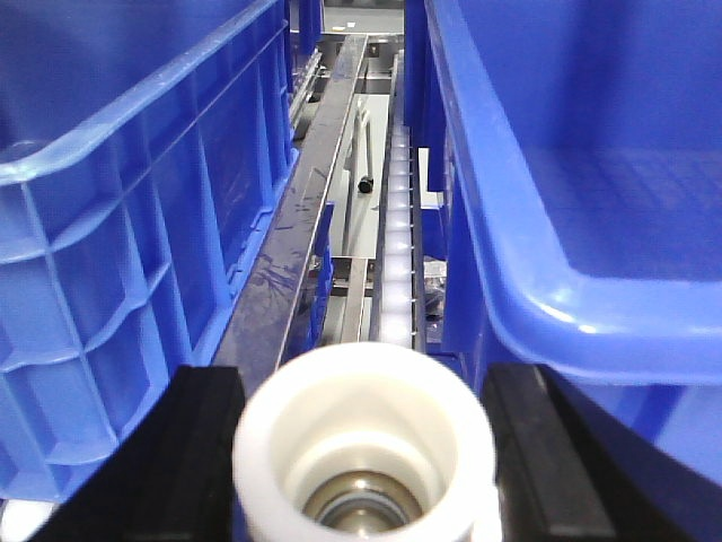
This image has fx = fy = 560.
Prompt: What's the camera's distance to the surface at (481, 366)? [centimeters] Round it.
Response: 17 cm

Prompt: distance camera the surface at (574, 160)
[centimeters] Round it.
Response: 53 cm

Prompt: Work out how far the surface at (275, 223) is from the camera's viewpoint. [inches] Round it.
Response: 17 in

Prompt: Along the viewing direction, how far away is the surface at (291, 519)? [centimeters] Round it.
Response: 8 cm

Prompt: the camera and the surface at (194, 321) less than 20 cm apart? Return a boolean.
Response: false

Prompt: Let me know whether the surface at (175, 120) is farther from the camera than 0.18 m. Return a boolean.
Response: true

